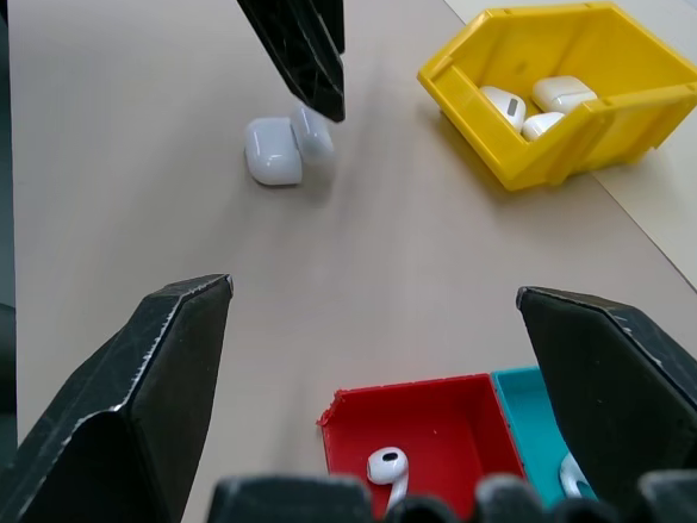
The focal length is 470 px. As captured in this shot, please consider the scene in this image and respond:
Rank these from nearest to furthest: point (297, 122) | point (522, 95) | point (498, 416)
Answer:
point (498, 416) → point (297, 122) → point (522, 95)

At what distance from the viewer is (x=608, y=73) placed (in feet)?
1.192

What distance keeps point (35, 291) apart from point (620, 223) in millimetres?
348

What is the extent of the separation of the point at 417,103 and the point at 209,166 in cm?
16.9

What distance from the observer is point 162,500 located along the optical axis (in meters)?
0.063

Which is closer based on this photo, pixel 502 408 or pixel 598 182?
pixel 502 408

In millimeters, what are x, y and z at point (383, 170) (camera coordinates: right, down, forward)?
(23, -60, 311)

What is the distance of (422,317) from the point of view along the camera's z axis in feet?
0.811

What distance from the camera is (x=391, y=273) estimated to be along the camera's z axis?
26.2 cm

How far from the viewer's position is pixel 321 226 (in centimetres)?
27.4

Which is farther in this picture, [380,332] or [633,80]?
[633,80]

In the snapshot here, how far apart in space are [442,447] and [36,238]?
0.738 feet

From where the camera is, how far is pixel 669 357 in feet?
0.211

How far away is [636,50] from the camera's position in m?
0.346

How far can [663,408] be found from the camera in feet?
0.202

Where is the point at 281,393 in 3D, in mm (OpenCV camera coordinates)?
(-30, 59, 210)

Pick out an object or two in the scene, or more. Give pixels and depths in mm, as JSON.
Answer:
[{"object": "earbud", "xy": [387, 468], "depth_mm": 184}]

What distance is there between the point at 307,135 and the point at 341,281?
9.9 centimetres
